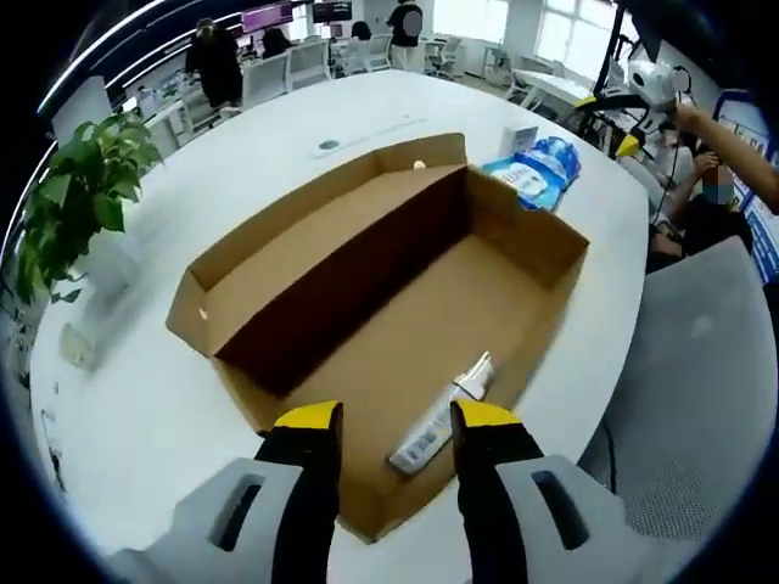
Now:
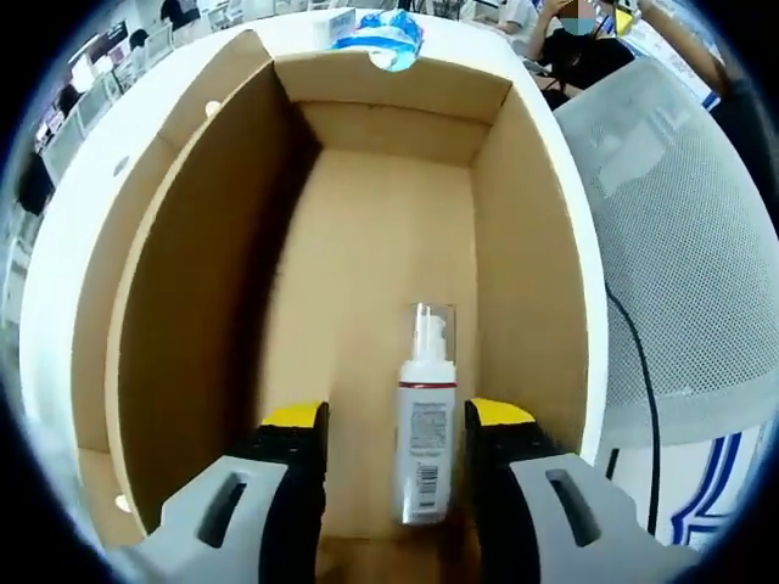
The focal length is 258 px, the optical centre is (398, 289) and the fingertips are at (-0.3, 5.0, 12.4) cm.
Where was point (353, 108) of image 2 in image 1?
[498, 219]
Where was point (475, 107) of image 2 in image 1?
[563, 252]
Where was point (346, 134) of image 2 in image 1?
[488, 231]
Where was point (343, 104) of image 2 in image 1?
[494, 213]
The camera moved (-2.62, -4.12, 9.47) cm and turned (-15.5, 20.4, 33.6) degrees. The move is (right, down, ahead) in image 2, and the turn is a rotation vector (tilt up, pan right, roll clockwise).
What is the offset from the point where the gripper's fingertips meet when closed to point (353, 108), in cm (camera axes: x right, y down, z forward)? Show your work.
Same point in image 1: (498, 219)
Lens distortion: too large to triangulate
Depth by eye ≈ 13.9 cm
Right of the camera ≈ -3.0 cm
Down from the camera ≈ -12.0 cm
From the fingertips = (right, down, depth) − fingertips = (-3.0, -12.0, 13.9) − (-0.3, 5.0, 12.4) = (-2.7, -17.0, 1.5) cm
Between the fingers? no
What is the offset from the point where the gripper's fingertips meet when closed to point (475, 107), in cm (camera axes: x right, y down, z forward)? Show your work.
Same point in image 1: (563, 252)
Lens distortion: too large to triangulate
Depth by eye ≈ 13.1 cm
Right of the camera ≈ 5.0 cm
Down from the camera ≈ -11.8 cm
From the fingertips = (right, down, depth) − fingertips = (5.0, -11.8, 13.1) − (-0.3, 5.0, 12.4) = (5.3, -16.8, 0.7) cm
Between the fingers? no
